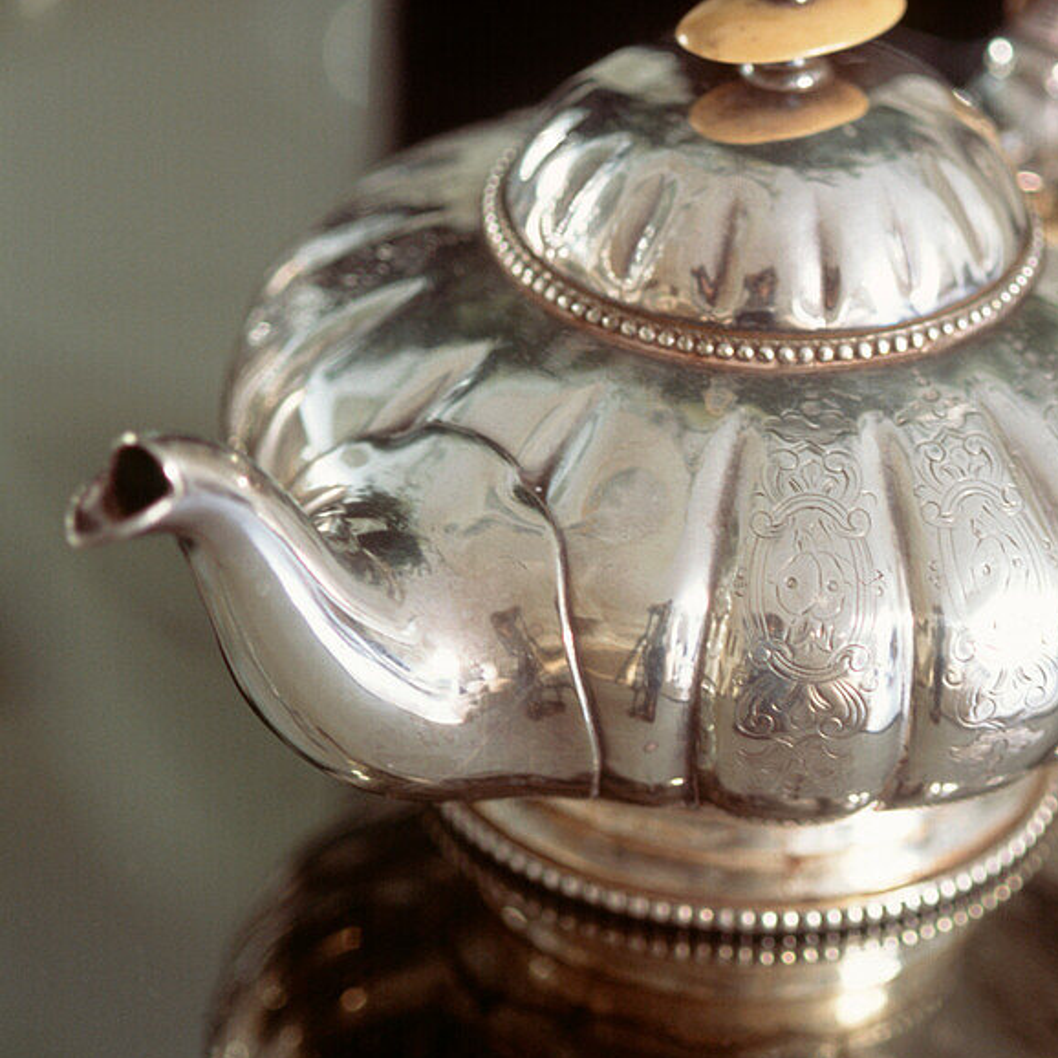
The depth at the teapot spout at x=361, y=628 is 20.8 in.
For the teapot spout at x=361, y=628, the width is 2.1 in.
From where the picture was taken, the teapot lid is about 22.2 in away.
